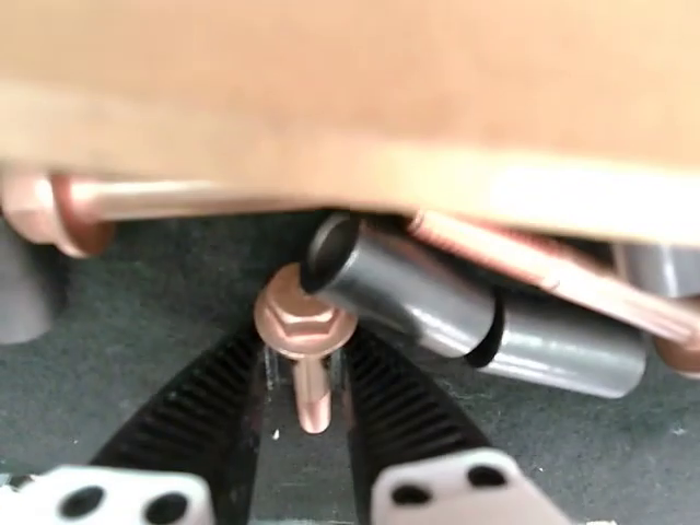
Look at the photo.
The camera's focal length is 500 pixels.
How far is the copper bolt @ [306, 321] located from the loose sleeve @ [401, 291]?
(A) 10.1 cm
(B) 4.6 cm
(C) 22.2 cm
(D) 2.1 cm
D
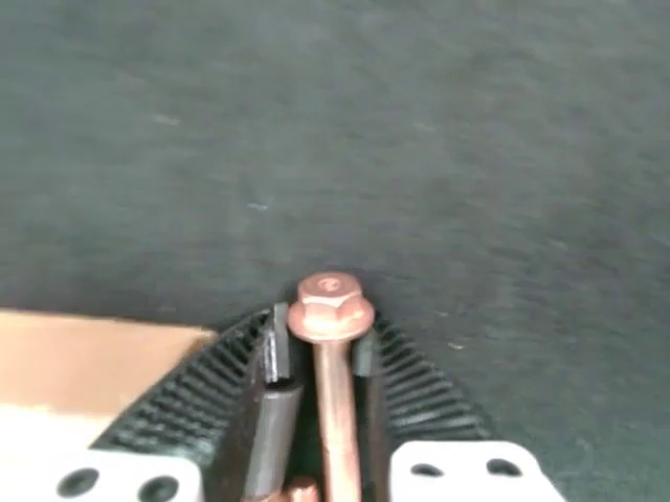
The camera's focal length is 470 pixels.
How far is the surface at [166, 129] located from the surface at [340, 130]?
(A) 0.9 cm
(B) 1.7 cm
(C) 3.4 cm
C
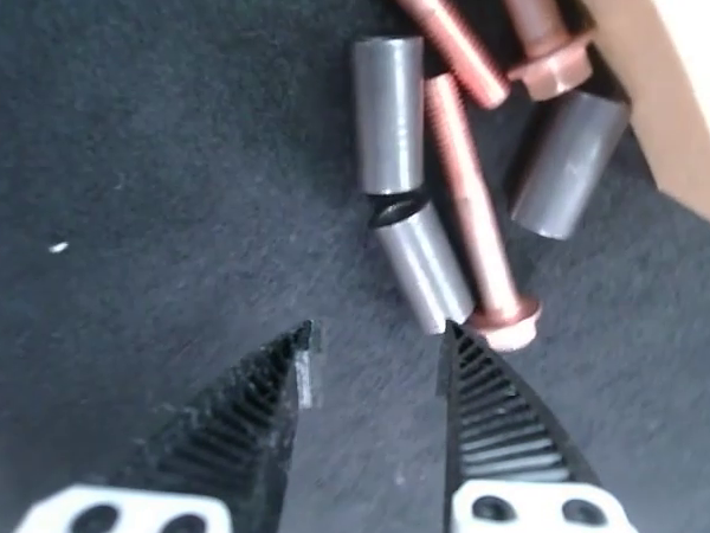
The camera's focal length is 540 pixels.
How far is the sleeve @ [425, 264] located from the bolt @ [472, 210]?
1.9 cm
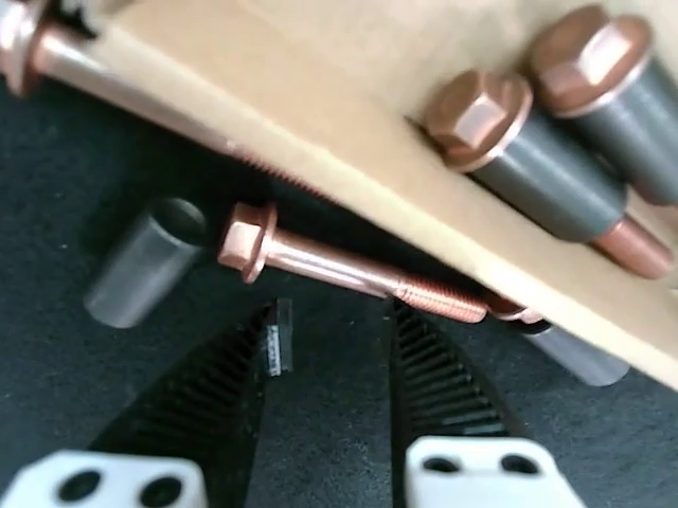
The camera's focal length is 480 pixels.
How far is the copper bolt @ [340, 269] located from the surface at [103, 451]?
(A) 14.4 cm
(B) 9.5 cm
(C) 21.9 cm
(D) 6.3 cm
D
